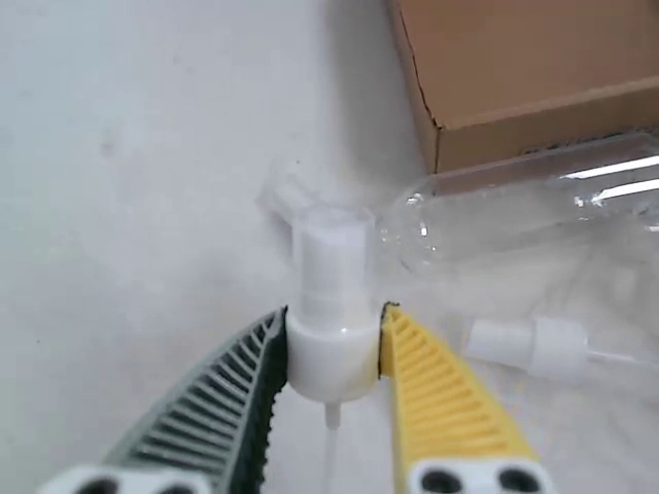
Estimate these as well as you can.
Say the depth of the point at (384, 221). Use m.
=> 0.204 m.
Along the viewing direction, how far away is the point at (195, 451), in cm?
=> 8.1 cm.
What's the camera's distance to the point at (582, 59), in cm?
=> 21.0 cm.
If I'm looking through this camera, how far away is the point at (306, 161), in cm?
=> 22.6 cm.
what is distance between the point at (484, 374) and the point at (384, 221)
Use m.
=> 0.073 m.
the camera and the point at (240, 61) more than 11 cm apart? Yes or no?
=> Yes.
